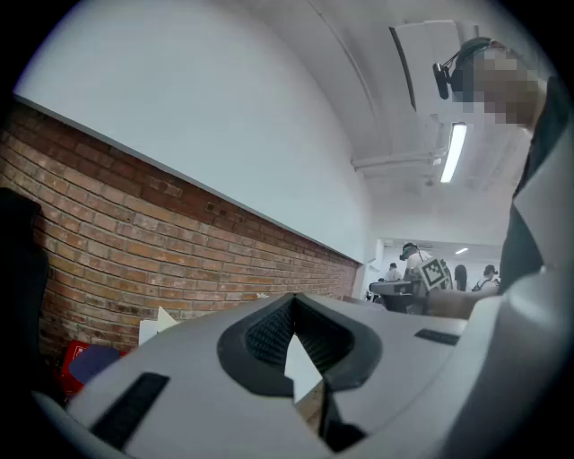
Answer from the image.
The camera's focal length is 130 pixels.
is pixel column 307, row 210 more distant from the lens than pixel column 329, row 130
No.
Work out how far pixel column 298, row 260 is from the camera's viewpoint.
1.21m.
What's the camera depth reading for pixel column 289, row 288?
1.14m.
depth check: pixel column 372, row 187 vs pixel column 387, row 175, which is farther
Pixel column 372, row 187.
